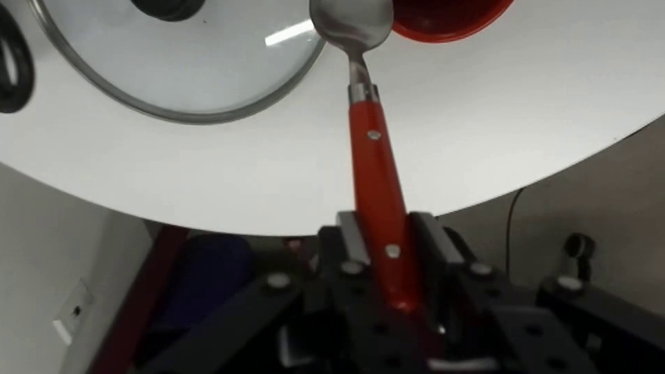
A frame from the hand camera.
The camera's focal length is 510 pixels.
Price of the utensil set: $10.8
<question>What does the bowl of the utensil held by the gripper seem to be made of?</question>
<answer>Shiny metal</answer>
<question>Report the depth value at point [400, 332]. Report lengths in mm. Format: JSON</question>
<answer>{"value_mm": 98}</answer>
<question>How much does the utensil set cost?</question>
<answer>The utensil set costs $10.8.</answer>
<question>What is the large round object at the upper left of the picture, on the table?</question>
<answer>It is a clear pot lid with a metal rim and a dark knob.</answer>
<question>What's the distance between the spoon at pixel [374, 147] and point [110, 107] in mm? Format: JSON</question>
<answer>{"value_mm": 332}</answer>
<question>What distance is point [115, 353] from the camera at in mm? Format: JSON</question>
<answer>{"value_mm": 959}</answer>
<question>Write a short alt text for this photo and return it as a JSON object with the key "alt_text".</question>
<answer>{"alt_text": "A robot gripper holds a red-handled spoon over a white table with a glass lid on it."}</answer>
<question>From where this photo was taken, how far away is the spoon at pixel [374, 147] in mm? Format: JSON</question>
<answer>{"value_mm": 179}</answer>
